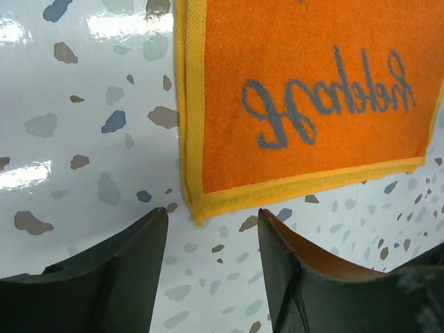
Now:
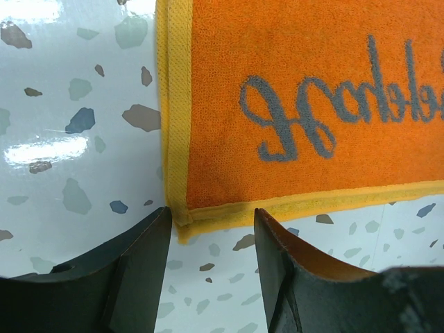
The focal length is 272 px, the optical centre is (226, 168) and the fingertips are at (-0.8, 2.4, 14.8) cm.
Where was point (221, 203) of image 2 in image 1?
[230, 186]
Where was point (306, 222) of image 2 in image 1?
[298, 202]
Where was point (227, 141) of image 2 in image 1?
[233, 133]
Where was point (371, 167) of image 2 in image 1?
[345, 151]
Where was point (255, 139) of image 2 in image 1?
[255, 130]
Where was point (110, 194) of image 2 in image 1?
[137, 185]
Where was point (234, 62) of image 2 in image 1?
[237, 69]
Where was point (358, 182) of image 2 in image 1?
[336, 164]
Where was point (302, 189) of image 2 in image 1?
[293, 171]
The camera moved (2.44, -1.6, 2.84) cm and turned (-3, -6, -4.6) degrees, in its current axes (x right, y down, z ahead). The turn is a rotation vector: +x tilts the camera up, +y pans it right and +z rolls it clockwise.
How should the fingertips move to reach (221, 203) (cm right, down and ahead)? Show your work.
In image 1: (230, 186)
Lens distortion: small
Corrected for the turn = (230, 186) rotated by (3, 6, 4.6) degrees = (258, 173)
Disparity in x = 258 - 221 = 37 px
Pixels from centre = 258 - 226 = 32 px
Depth = (focal length * move right - pixels from centre * move ahead) / disparity = (272 * 2.44 - 32 * 2.84) / 37 = (663.68 - 90.88) / 37 = 572.8 / 37 = 15.5 cm
Right of the camera = (x - centre x) * depth / focal length = (221 - 226) * 15.5 / 272 = -0.3 cm
Down from the camera = (y - centre y) * depth / focal length = (203 - 168) * 15.5 / 272 = 2.0 cm
From the fingertips = (right, down, depth) - fingertips = (-0.3, 2.0, 15.5) - (-0.8, 2.4, 14.8) = (0.5, -0.4, 0.7) cm
Between the fingers? maybe
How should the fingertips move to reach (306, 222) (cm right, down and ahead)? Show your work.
In image 1: (298, 202)
Lens distortion: small
Corrected for the turn = (298, 202) rotated by (3, 6, 4.6) degrees = (326, 195)
Disparity in y = 195 - 222 = -27 px
Pixels from centre = 195 - 168 = 27 px
Depth = (focal length * move down - pixels from centre * move ahead) / disparity = (272 * (-1.6) - 27 * 2.84) / (-27) = (-435.2 - 76.68) / (-27) = -511.88 / (-27) = 19.0 cm
Right of the camera = (x - centre x) * depth / focal length = (306 - 226) * 19.0 / 272 = 5.6 cm
Down from the camera = (y - centre y) * depth / focal length = (222 - 168) * 19.0 / 272 = 3.8 cm
From the fingertips = (right, down, depth) - fingertips = (5.6, 3.8, 19.0) - (-0.8, 2.4, 14.8) = (6.4, 1.4, 4.2) cm
Between the fingers? no
